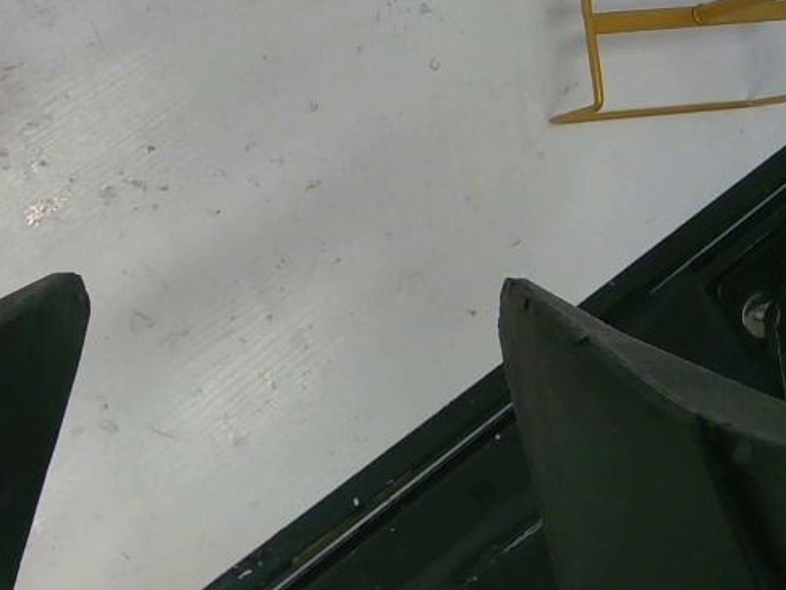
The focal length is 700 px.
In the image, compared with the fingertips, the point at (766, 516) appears lower.
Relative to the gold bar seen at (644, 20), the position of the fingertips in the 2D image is lower.
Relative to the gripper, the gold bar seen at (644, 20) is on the right.
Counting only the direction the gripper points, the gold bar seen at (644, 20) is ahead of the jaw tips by 0.25 m.
